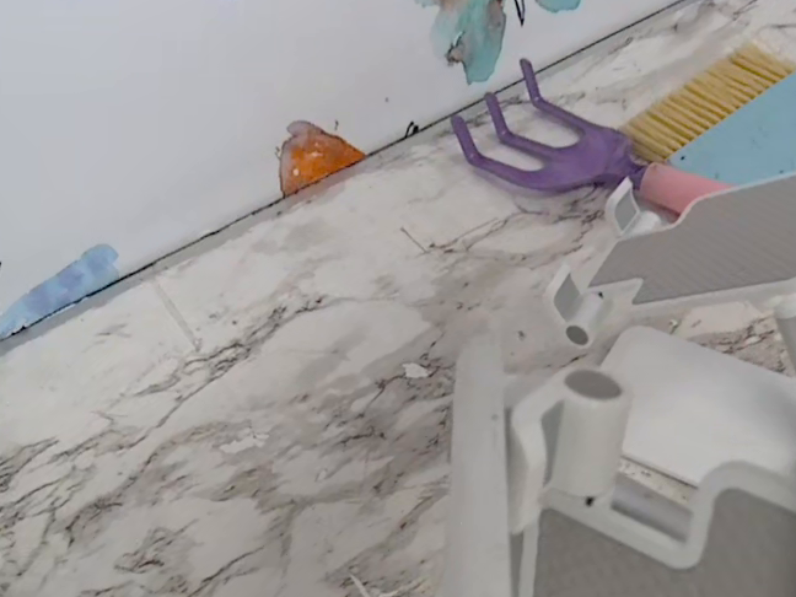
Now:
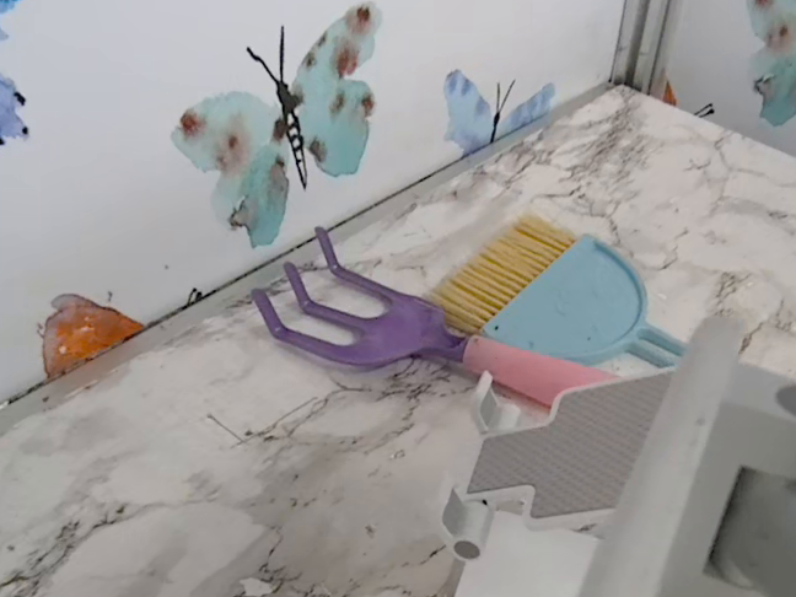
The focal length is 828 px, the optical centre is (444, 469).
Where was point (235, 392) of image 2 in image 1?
[427, 210]
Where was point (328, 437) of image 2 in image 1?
[501, 253]
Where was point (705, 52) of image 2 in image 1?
out of view
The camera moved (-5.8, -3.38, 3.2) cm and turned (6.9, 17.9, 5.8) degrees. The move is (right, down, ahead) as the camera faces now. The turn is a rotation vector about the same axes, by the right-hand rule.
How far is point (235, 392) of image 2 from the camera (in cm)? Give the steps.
In image 1: (427, 210)
Lens distortion: small, but non-square pixels can throw off triangulation
Depth: about 40.5 cm
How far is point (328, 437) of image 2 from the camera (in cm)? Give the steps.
In image 1: (501, 253)
Lens distortion: small, but non-square pixels can throw off triangulation
Depth: about 38.9 cm
